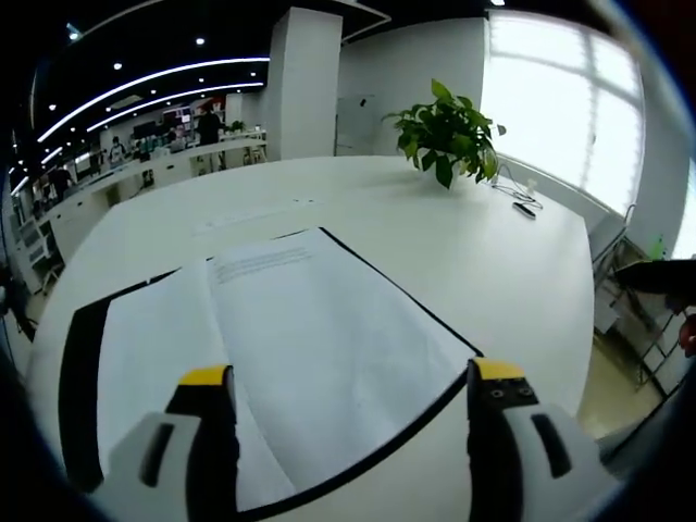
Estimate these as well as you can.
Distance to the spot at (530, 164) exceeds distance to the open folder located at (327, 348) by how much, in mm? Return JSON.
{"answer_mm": 1311}

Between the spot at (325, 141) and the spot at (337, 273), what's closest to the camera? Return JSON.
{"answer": "spot at (337, 273)"}

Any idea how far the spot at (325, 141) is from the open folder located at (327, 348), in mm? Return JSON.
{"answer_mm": 2967}

